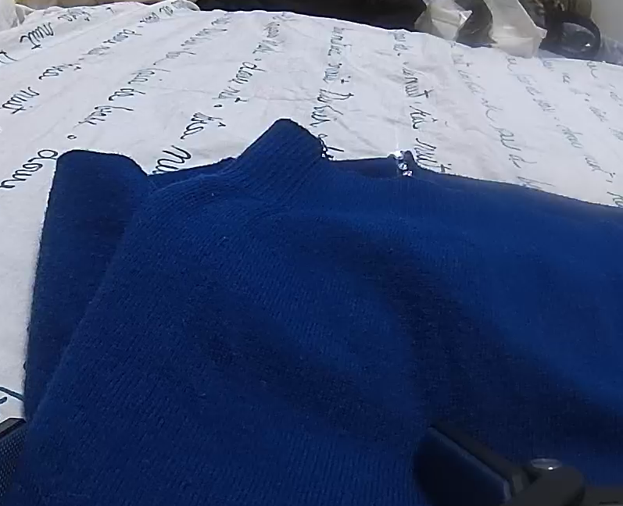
pixel [467, 58] / pixel [347, 259] distance (cm)	48.4
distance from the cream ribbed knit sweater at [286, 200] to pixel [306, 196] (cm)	No cream ribbed knit sweater visible.
lens-to-pixel [502, 486] distance (cm)	10.1
the deep blue knitted sweater at [393, 298] z distance from camera (cm)	18.7
